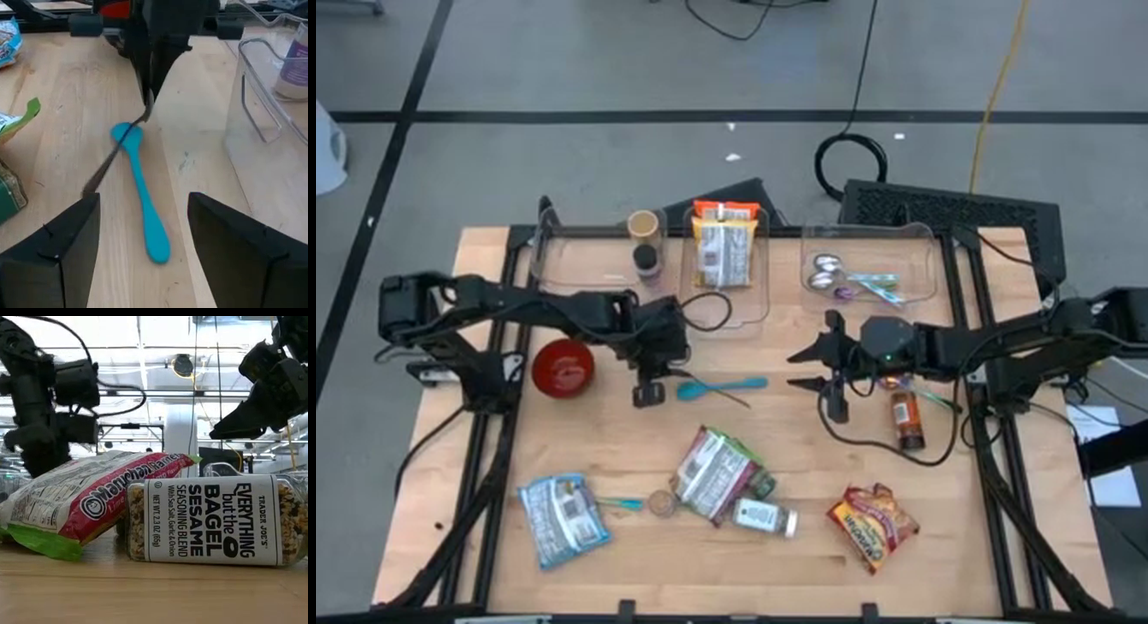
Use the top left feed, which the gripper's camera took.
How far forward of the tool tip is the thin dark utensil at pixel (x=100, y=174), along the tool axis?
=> 6.5 inches
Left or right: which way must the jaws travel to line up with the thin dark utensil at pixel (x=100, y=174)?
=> left
